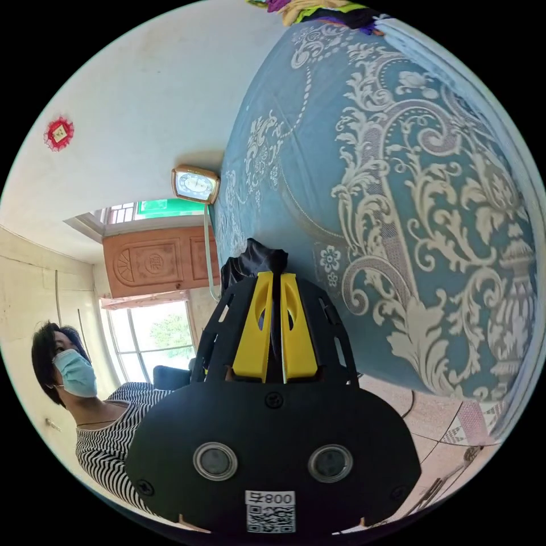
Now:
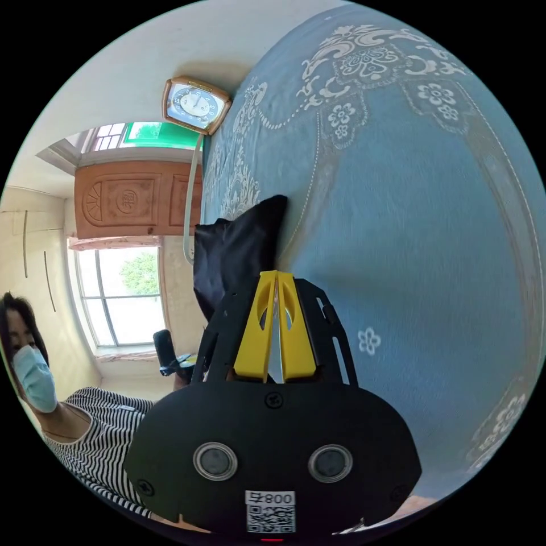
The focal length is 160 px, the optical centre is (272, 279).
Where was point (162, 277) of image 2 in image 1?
[192, 326]
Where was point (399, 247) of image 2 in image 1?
[273, 236]
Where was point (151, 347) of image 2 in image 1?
hidden
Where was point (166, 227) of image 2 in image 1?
[191, 281]
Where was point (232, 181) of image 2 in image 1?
[233, 235]
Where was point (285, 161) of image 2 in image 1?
[249, 220]
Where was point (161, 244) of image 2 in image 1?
[188, 298]
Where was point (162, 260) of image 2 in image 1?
[191, 312]
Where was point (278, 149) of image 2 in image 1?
[246, 215]
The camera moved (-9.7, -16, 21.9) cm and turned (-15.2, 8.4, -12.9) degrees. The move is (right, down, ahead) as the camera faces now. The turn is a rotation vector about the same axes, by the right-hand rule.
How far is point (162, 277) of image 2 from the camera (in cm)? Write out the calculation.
Same point in image 1: (192, 326)
Lens distortion: too large to triangulate
Depth by eye ≈ 225.0 cm
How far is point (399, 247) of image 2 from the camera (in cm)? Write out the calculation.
Same point in image 1: (273, 236)
Lens distortion: too large to triangulate
Depth by eye ≈ 8.5 cm
